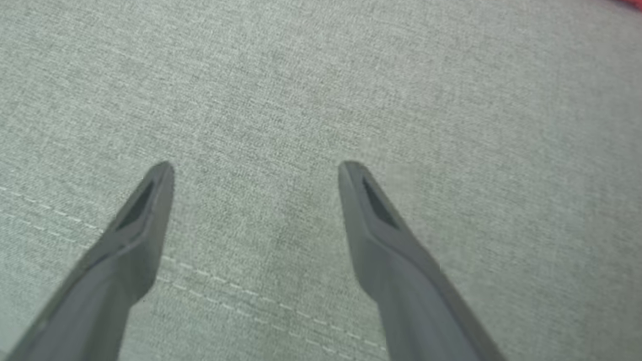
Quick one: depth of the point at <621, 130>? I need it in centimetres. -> 20.7cm
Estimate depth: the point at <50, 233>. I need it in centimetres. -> 14.2cm
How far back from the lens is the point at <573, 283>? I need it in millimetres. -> 172mm
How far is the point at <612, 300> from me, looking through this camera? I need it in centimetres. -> 17.3cm
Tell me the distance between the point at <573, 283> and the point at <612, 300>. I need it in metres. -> 0.016m
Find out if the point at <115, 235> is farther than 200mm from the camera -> No
